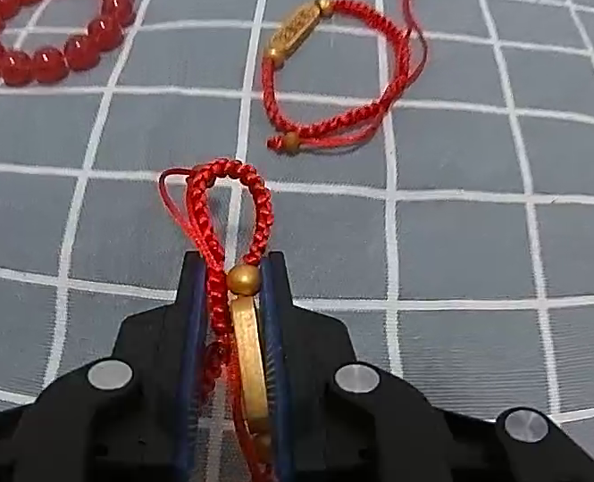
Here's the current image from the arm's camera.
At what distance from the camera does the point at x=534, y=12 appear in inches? 8.7
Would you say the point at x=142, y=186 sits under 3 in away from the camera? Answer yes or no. No.
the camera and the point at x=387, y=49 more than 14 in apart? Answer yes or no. No.
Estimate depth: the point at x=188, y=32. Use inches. 7.8
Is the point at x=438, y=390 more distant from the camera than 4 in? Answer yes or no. Yes.
